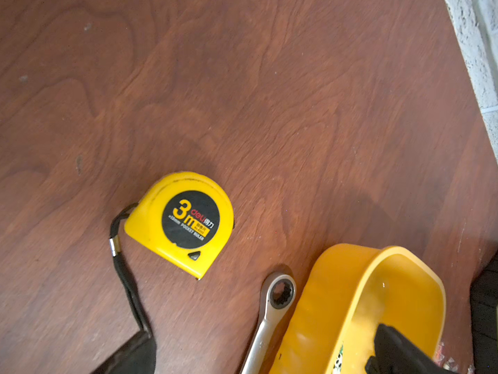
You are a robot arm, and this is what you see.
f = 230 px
Weighing the shallow yellow plastic storage box at column 345, row 293 against the silver wrench at column 278, row 290 for camera distance, the nearer is the shallow yellow plastic storage box.
The span of the tape measure at column 181, row 220 from edge to edge is 5.6 cm.
Straight-line distance, the silver wrench at column 278, row 290 to the tape measure at column 181, row 220: 11.6 cm.
